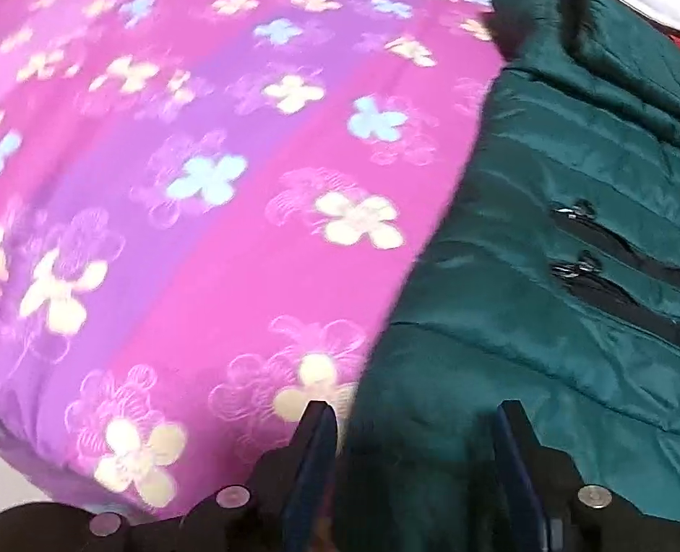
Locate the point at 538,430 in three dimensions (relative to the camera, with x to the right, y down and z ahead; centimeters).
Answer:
(6.5, 5.2, 13.1)

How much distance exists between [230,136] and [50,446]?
183 mm

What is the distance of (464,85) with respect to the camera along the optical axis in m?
0.301

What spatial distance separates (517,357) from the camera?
144 mm

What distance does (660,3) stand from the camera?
0.519 metres

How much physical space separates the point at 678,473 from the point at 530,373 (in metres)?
0.079

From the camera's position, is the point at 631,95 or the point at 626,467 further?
the point at 631,95

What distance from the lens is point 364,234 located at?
213mm

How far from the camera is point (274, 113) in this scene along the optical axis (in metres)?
0.255

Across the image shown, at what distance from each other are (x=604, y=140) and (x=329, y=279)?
0.199 meters

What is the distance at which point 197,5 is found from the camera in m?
0.333

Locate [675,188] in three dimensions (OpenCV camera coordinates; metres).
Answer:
(0.217, -0.062, 0.228)

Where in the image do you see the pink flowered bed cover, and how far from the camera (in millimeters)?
(186, 160), 228 millimeters

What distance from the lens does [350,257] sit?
0.205 metres

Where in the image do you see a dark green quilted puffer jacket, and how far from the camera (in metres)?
(619,276), 0.182 metres

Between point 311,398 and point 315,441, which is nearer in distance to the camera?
point 315,441

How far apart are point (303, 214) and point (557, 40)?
23.9cm

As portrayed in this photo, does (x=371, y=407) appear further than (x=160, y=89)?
No

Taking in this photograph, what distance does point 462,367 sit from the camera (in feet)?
0.449
